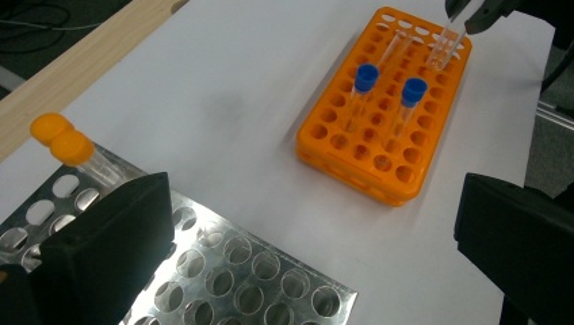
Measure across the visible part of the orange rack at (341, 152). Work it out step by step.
Real span ≈ 12.3 cm
Edge pixels: (332, 78), (442, 128)
Apparent span = √((442 − 332)² + (128 − 78)²) = 121 px
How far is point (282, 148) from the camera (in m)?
0.331
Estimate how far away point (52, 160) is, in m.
0.310
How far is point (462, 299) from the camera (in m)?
0.269
